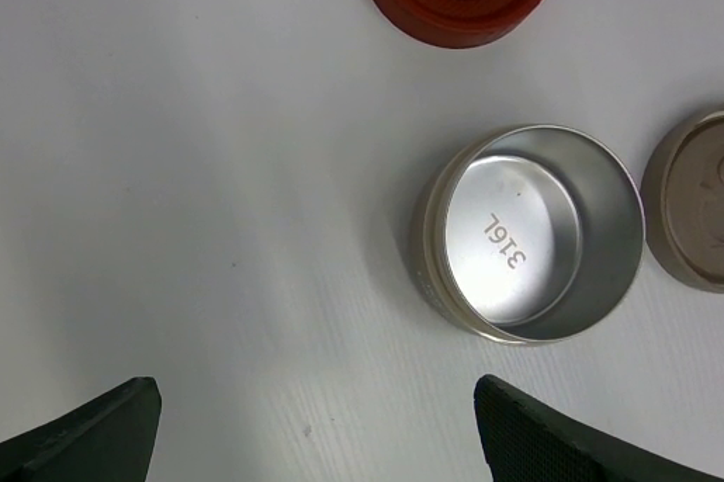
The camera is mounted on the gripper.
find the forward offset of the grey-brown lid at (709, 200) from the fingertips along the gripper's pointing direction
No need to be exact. approx. 190 millimeters
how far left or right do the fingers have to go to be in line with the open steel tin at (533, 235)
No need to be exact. right 130 millimeters
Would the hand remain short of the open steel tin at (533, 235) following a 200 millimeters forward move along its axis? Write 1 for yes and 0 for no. 0
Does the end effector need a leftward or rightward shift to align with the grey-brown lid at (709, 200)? right
